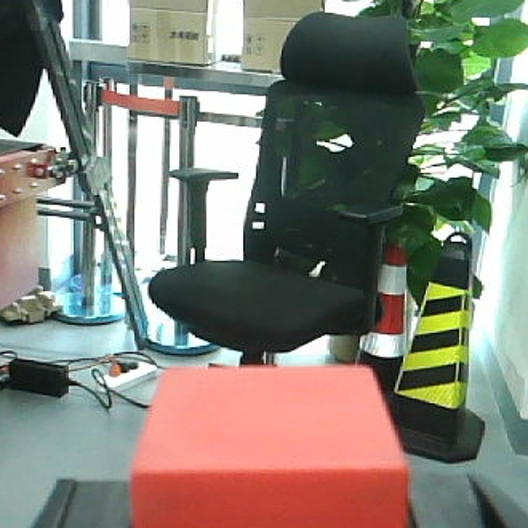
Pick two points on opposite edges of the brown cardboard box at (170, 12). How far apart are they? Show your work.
Real span ≈ 26.3 cm
Edges: (131, 12), (211, 14)
Span in pixels = √((211 − 131)² + (14 − 12)²) = 80 px
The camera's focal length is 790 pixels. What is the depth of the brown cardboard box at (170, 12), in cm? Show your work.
Distance from the camera = focal length × real span / span in pixels = 790 × 26.3 / 80 = 259.7 cm
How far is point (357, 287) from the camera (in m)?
2.220
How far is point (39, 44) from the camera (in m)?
1.777
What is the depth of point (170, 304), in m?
1.994
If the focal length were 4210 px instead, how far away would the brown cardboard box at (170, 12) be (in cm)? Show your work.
Distance from the camera = focal length × real span / span in pixels = 4210 × 26.3 / 80 = 1384.0 cm
